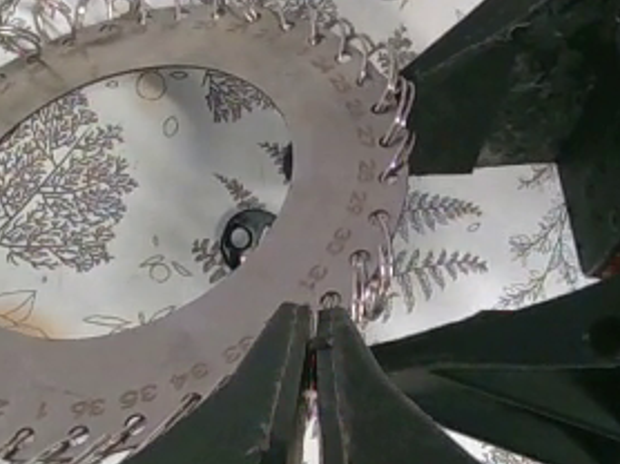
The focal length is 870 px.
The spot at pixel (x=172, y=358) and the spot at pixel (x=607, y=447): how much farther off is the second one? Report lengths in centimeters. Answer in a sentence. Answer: The front-to-back separation from the spot at pixel (x=172, y=358) back to the spot at pixel (x=607, y=447) is 2.7 centimeters.
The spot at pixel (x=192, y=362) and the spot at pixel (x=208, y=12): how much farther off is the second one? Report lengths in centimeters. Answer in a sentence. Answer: The front-to-back separation from the spot at pixel (x=192, y=362) back to the spot at pixel (x=208, y=12) is 8.7 centimeters.
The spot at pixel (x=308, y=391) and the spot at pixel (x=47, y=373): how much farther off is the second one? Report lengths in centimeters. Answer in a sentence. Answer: The front-to-back separation from the spot at pixel (x=308, y=391) back to the spot at pixel (x=47, y=373) is 4.4 centimeters.
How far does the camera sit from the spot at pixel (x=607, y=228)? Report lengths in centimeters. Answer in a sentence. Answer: The spot at pixel (x=607, y=228) is at a depth of 21.6 centimeters.
